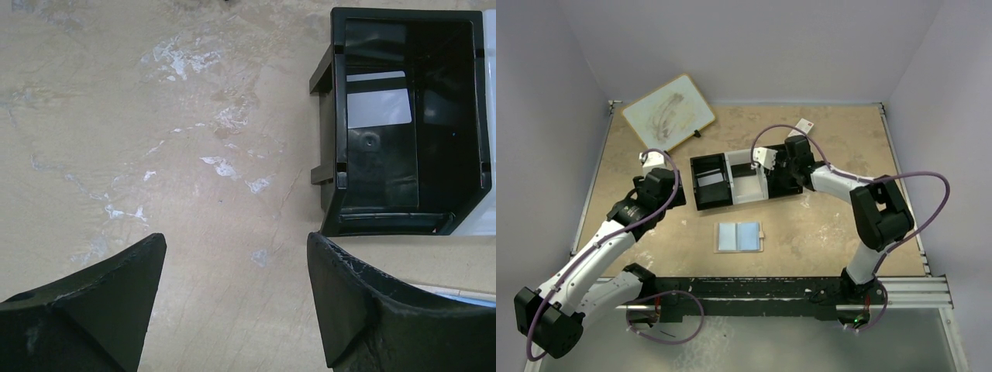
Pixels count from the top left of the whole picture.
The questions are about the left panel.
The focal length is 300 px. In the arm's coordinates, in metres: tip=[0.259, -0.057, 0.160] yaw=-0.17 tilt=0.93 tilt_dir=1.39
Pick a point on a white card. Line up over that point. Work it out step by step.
White card: pixel (380, 104)
Going straight down, the gripper lands at: (237, 228)
Gap right in the image ≈ 0.141 m
Gap up in the image ≈ 0.124 m
Image right, in the arm's axes = (cos(yaw), sin(yaw)) = (cos(-0.17), sin(-0.17)) = (0.986, -0.169)
Image up, in the arm's axes = (-sin(yaw), cos(yaw)) = (0.169, 0.986)
Move = gap right · image right + gap up · image up = 0.141 · (0.986, -0.169) + 0.124 · (0.169, 0.986) = (0.160, 0.098) m
Goal = tip + move = (0.259, -0.057) + (0.160, 0.098) = (0.419, 0.041) m
Distance to move = √(0.160² + 0.098²) = 0.188 m
Lined up before the move (within 0.02 m)? 0.188 ≥ 0.02, so no
